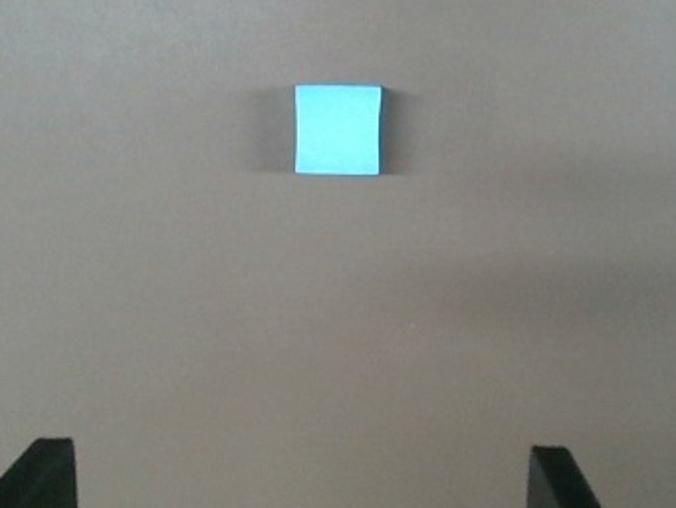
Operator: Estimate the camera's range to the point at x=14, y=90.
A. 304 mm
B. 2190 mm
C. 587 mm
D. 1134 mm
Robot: C.
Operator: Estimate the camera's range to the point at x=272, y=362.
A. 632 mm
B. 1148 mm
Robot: A.
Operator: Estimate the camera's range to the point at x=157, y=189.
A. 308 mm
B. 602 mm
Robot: B.
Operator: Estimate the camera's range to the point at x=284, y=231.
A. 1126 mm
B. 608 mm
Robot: B.
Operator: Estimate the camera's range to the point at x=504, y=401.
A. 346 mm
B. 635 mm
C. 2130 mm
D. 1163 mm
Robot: B.
